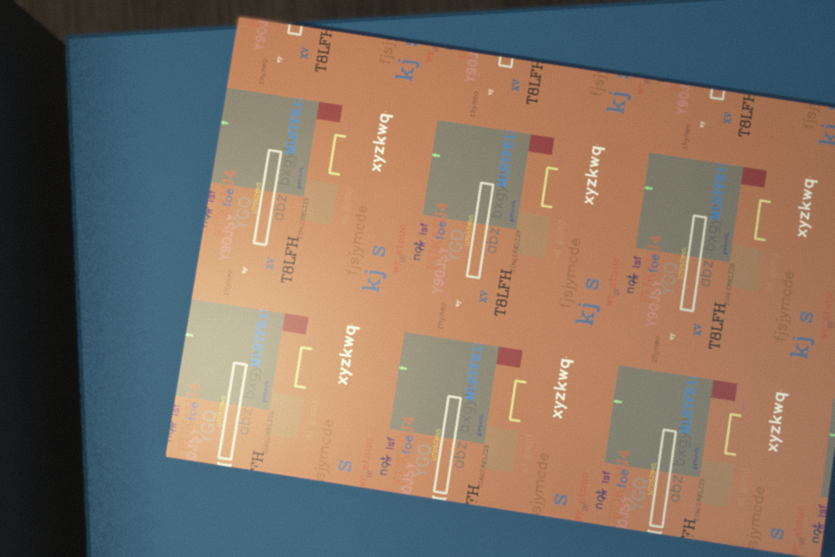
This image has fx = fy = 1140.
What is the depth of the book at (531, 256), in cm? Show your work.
Physical size ≈ 14.9 cm
Endpoints: (492, 506), (561, 66)
Apparent size = √((561 - 492)² + (506 - 66)²) = 445 px
Depth = focal length × physical size / apparent size = 1140 × 14.9 / 445 = 38.2 cm
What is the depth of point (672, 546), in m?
0.387
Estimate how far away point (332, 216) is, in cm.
38.1
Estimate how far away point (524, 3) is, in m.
1.149
